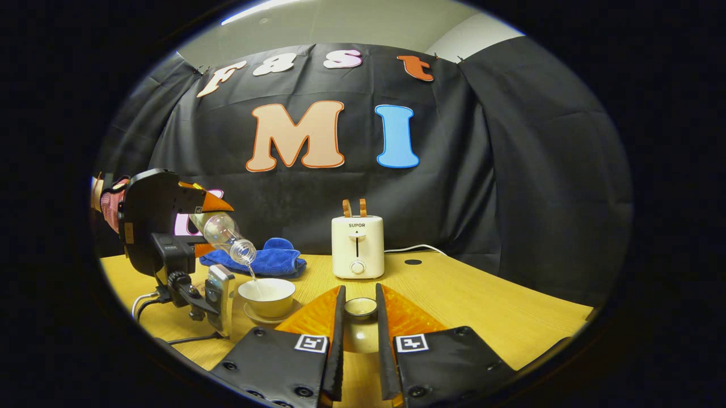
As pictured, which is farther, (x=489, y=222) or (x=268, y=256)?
(x=489, y=222)

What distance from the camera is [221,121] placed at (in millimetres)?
553

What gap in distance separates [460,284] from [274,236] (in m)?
0.656

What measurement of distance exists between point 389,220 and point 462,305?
17.71 inches

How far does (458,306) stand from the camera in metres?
0.245

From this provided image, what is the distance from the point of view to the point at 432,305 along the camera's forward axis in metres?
0.268

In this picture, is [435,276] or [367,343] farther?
[435,276]

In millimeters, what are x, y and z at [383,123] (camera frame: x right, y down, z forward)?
(78, -377, 634)

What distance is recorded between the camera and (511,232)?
1.843 feet

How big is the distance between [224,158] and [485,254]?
1.231 m

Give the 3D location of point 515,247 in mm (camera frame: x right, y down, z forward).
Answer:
(615, 181, 535)

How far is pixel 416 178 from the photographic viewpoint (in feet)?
2.168

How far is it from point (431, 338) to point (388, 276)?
0.410 meters

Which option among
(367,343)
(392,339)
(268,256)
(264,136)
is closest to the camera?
(392,339)

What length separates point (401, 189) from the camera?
664 mm

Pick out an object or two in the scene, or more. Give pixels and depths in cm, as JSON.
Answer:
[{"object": "small white teacup lid", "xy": [360, 307], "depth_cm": 12.0}]

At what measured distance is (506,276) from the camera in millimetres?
547

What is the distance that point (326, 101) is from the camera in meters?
0.591
